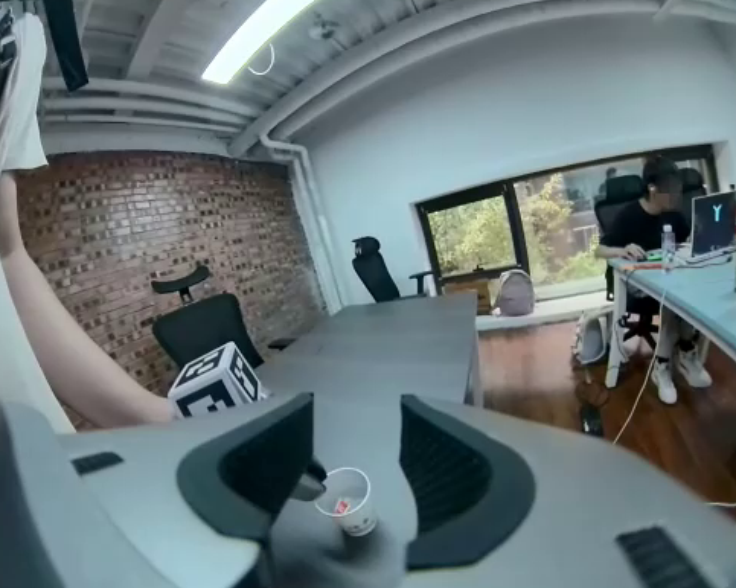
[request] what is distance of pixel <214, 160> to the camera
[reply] 1.70m
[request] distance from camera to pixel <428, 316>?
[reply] 0.96m
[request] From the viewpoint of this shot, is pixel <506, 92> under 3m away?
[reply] Yes
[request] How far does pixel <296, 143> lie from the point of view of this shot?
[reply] 2.33m
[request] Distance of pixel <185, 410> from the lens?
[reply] 0.17m
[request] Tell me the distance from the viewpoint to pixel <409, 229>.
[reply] 2.18m
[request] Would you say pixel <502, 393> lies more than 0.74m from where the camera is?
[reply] Yes
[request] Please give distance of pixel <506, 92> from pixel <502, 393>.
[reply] 2.33m
